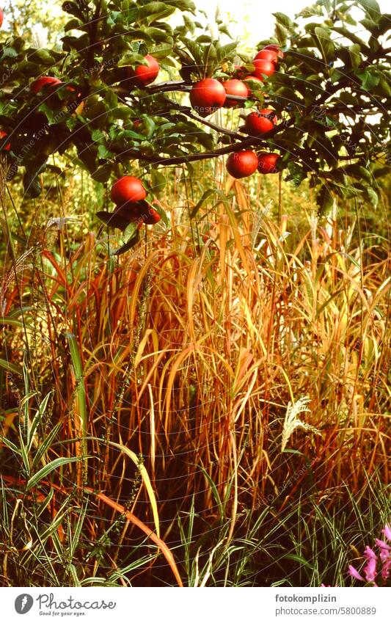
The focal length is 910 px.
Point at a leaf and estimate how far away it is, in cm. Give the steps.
Pixel: (78, 381)
Edge pixels: (72, 333), (84, 436)
Size in pixels = sqrt((84 - 72)**2 + (436 - 333)**2) = 104 px
True size ~ 21.3 cm
Distance from the camera = focal length * true size / size in pixels = 910 * 21.3 / 104 = 186.4 cm
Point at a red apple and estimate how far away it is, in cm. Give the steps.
Pixel: (207, 96)
Edge pixels: (196, 111), (218, 81)
Size in pixels = sqrt((218 - 196)**2 + (111 - 81)**2) = 37 px
True size ~ 7.6 cm
Distance from the camera = focal length * true size / size in pixels = 910 * 7.6 / 37 = 186.9 cm
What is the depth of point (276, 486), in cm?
203.8
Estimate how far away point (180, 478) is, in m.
2.024
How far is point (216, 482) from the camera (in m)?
1.986
